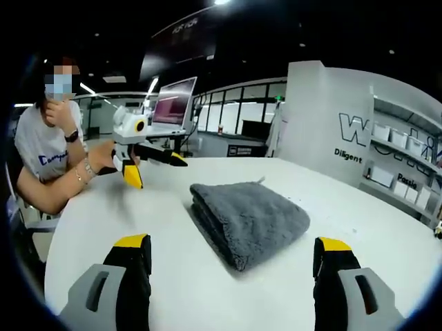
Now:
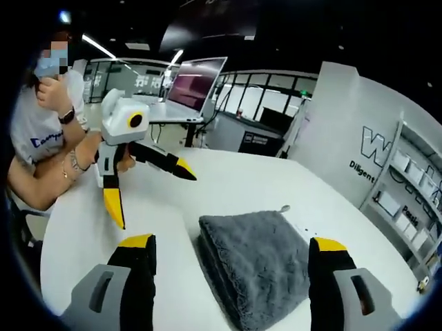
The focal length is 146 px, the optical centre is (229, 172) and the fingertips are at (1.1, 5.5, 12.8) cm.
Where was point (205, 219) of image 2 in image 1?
[196, 186]
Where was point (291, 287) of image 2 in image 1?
[273, 223]
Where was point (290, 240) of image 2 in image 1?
[266, 193]
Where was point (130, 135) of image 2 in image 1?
[137, 137]
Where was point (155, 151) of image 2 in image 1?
[154, 149]
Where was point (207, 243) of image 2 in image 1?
[198, 201]
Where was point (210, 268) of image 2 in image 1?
[202, 220]
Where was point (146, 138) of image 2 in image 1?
[146, 142]
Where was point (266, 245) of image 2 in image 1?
[246, 196]
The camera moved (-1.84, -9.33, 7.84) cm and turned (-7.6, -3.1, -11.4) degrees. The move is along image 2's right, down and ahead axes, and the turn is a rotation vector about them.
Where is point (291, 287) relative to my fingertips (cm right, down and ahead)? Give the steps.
Match in image 1: (273, 223)
Lens distortion: too large to triangulate
Depth by eye ≈ 14.2 cm
Right of the camera ≈ 8.6 cm
Down from the camera ≈ 16.0 cm
Offset = (right, down, depth) - fingertips = (8.6, 16.0, 14.2) - (1.1, 5.5, 12.8) = (7.5, 10.5, 1.4) cm
Between the fingers? no
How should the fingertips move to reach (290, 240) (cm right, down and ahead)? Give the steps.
Match in image 1: (266, 193)
Lens distortion: too large to triangulate
Depth by eye ≈ 21.8 cm
Right of the camera ≈ 10.6 cm
Down from the camera ≈ 11.9 cm
Offset = (right, down, depth) - fingertips = (10.6, 11.9, 21.8) - (1.1, 5.5, 12.8) = (9.5, 6.4, 9.0) cm
Between the fingers? no
